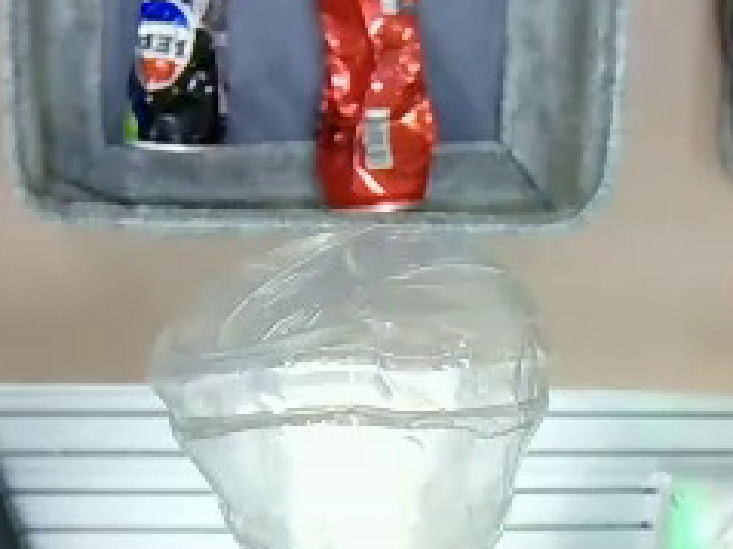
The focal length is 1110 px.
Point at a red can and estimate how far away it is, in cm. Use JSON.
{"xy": [375, 121], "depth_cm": 51.7}
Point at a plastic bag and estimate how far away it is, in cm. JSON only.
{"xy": [341, 458], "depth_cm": 13.5}
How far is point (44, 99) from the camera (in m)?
0.521
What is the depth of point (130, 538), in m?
0.805
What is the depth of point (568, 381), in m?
0.624
